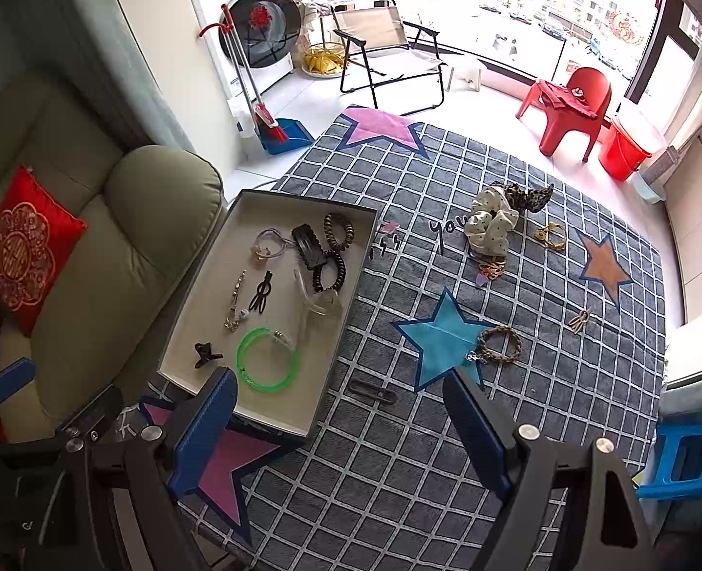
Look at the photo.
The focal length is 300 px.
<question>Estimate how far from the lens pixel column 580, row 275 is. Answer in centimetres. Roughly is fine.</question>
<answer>38</answer>
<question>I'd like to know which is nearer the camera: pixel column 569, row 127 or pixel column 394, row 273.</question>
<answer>pixel column 394, row 273</answer>
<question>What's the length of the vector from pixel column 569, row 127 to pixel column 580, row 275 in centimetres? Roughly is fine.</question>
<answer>132</answer>
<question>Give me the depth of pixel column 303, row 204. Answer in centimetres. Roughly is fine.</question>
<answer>41</answer>
